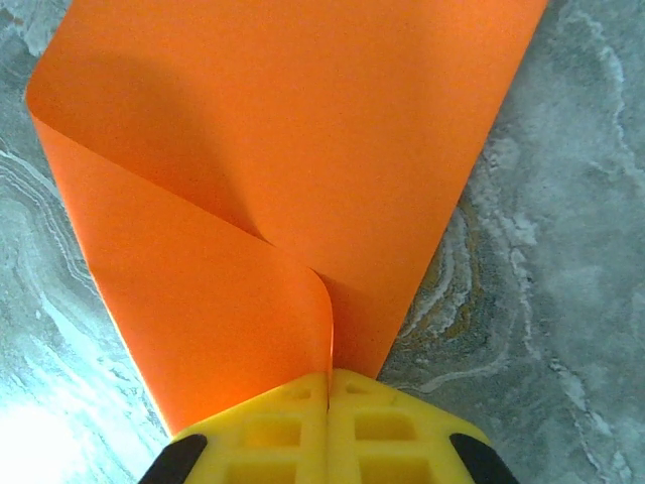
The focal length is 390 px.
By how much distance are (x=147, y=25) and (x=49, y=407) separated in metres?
0.127

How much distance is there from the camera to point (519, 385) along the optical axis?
81 mm

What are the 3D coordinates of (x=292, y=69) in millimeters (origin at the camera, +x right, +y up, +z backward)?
(-7, 37, -83)

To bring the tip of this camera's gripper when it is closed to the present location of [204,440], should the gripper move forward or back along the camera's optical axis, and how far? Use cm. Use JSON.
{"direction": "back", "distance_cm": 3.1}

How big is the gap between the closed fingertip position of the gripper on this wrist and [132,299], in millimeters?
58

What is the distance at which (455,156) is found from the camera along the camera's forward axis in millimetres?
76

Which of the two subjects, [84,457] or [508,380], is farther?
[84,457]

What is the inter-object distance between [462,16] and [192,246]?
7.6 centimetres

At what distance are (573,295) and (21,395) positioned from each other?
0.565 feet

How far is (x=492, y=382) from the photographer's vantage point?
0.083m

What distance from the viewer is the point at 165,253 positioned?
10.0 centimetres

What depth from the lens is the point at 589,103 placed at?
0.069m

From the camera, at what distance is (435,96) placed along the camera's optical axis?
75 mm

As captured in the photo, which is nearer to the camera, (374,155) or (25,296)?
(374,155)

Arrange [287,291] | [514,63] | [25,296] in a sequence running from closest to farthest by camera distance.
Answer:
[514,63] < [287,291] < [25,296]

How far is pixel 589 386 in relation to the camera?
0.251ft

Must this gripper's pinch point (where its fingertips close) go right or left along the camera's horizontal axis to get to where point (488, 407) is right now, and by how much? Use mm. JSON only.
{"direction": "right", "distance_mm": 34}

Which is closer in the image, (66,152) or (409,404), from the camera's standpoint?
(409,404)

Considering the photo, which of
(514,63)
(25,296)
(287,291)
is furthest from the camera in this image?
(25,296)

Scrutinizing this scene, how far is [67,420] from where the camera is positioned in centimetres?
13.2

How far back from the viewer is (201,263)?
9.7 centimetres

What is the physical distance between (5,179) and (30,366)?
63 mm

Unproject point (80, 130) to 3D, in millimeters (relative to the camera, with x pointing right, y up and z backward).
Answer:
(-64, 30, -103)

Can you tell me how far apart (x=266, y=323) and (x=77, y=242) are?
2.59 inches

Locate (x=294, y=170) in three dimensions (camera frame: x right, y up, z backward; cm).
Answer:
(-0.6, 1.6, -8.6)

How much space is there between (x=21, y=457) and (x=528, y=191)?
187mm

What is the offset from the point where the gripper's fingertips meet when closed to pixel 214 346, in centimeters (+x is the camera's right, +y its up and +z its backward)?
(-2.9, 0.9, -0.7)
